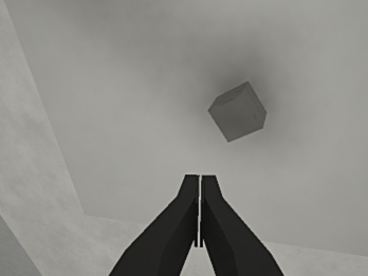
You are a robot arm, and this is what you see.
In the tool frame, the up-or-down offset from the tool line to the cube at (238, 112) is 0.015m up.
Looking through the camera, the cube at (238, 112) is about 0.269m away.
